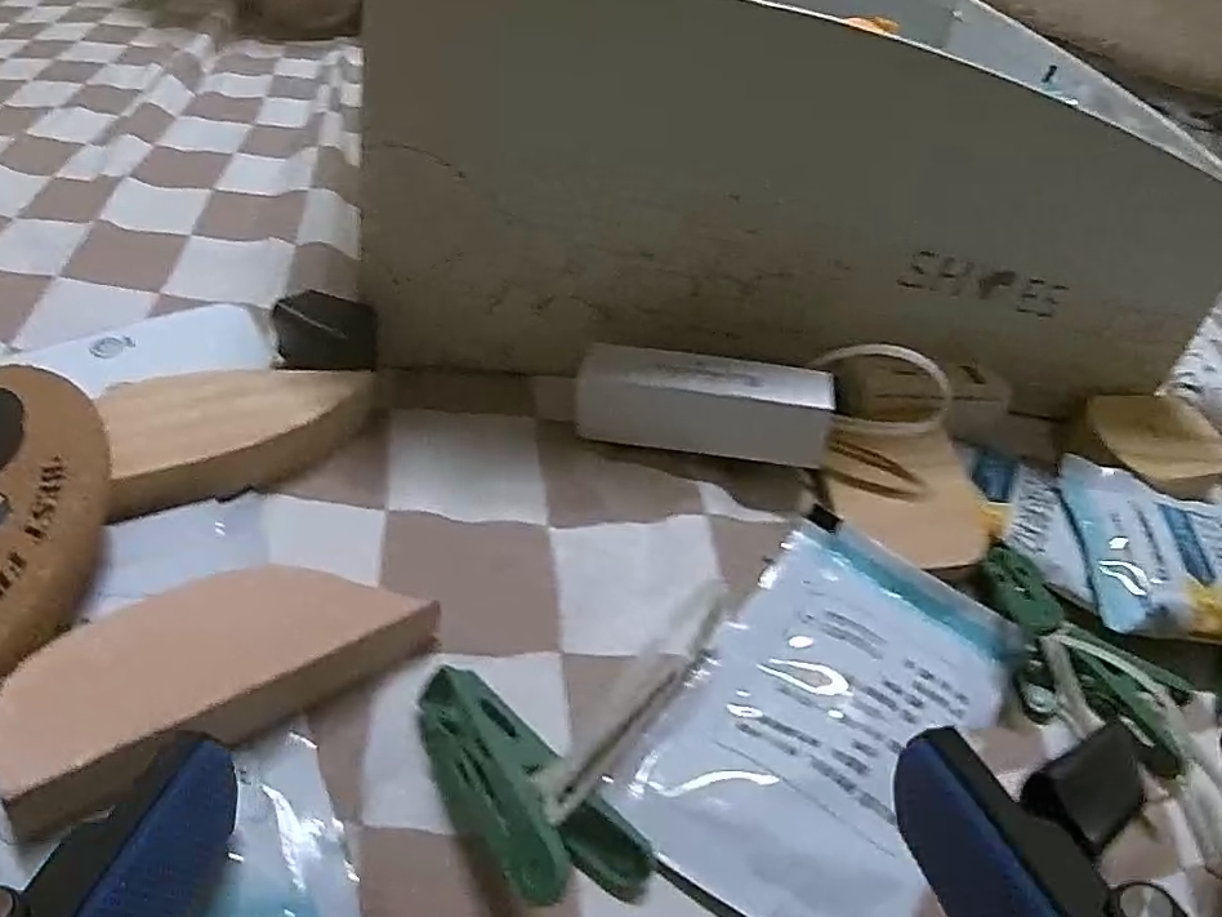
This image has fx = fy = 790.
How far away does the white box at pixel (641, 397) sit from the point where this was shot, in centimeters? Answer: It's about 19.5 centimeters away.
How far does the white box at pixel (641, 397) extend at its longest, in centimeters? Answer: Estimated 6.5 centimeters.
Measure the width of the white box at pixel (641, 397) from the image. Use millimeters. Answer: The white box at pixel (641, 397): about 25 millimeters.
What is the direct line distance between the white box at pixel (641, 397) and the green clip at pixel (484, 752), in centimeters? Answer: My estimate is 10.2 centimeters.
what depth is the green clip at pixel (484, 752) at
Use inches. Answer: Estimated at 4.9 inches.
